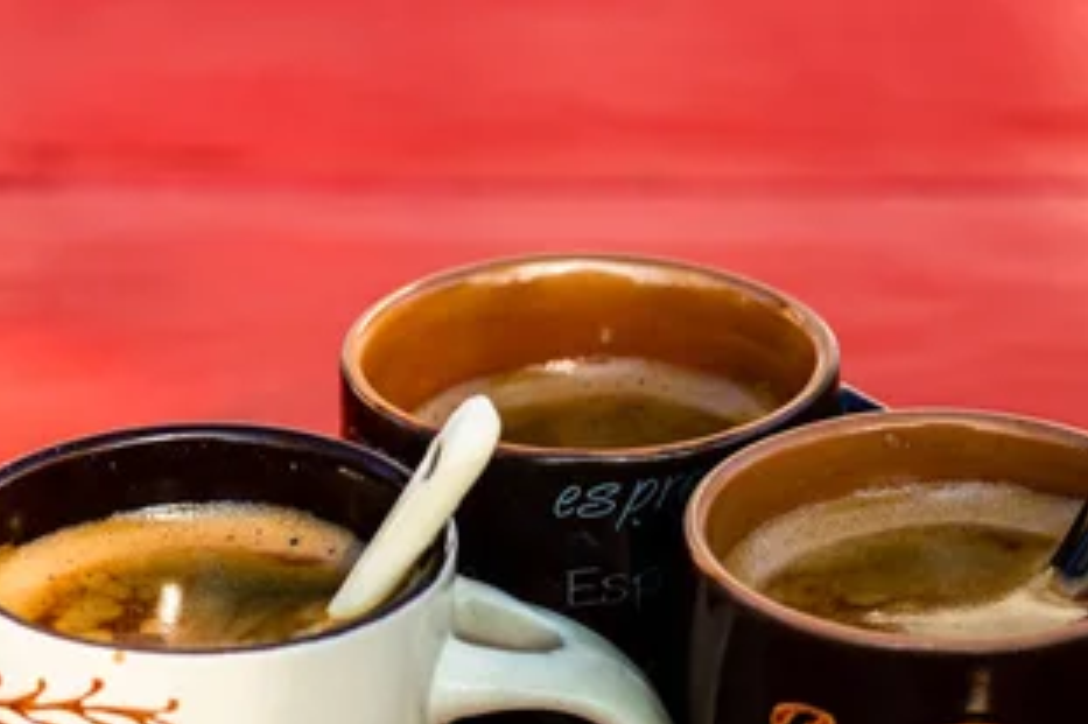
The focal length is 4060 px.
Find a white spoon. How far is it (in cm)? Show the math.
Location: (421, 508)
Endpoints: (341, 620), (491, 403)
Apparent size = √((491 - 341)² + (620 - 403)²) = 264 px
True size ≈ 3.8 cm
Distance = focal length × true size / apparent size = 4060 × 3.8 / 264 = 58.4 cm
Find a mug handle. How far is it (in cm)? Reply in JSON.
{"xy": [554, 683], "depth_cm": 59.5}
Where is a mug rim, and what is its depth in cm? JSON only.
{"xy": [914, 641], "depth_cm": 56.4}
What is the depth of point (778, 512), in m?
0.621
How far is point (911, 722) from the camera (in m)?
0.567
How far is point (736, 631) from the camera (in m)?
0.580
